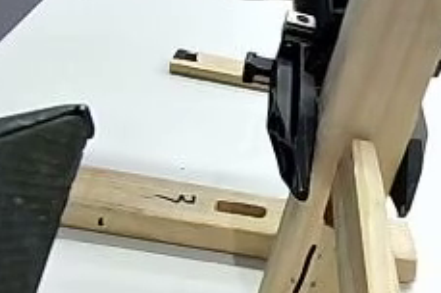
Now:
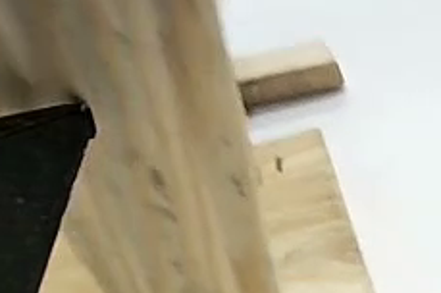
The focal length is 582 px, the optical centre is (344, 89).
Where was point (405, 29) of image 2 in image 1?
out of view
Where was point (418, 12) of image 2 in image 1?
out of view
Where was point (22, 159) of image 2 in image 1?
on the gripper
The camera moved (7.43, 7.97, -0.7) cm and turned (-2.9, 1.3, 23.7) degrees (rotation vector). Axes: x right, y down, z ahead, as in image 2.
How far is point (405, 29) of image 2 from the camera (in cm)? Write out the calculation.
Same point in image 1: out of view, so can't triangulate
Depth ≈ 44.1 cm
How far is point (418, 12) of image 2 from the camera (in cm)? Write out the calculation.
Same point in image 1: out of view, so can't triangulate
Depth ≈ 46.0 cm
